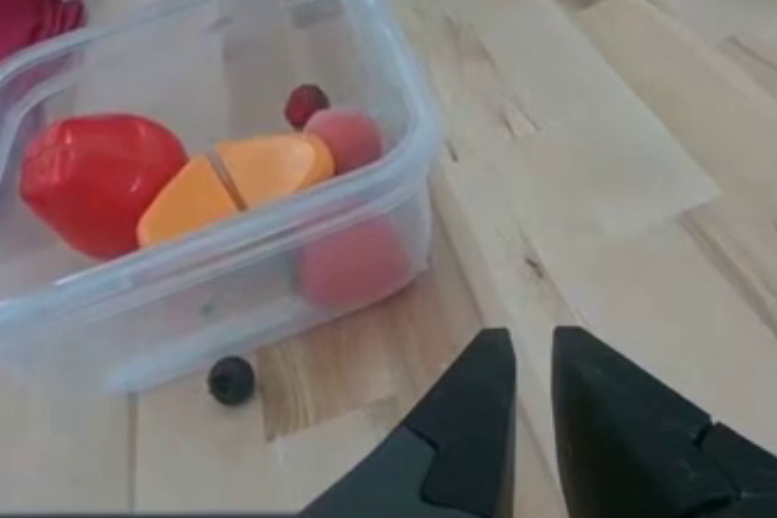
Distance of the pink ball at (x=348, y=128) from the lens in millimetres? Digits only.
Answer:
303
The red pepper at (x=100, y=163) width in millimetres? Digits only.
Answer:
51
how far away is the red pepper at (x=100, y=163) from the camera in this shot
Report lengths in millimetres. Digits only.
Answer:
279
